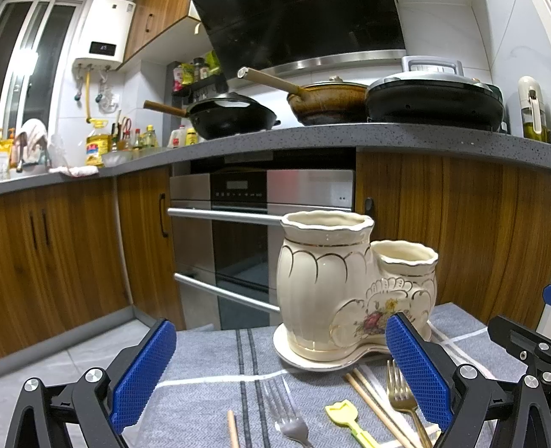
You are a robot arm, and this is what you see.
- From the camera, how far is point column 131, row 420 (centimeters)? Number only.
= 5.7
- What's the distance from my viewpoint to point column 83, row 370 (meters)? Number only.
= 0.727
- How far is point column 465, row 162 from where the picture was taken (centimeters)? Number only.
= 35.9
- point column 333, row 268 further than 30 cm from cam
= no
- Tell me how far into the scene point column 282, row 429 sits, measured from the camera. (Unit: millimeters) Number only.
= 163
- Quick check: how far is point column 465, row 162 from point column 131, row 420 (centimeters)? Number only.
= 51.3
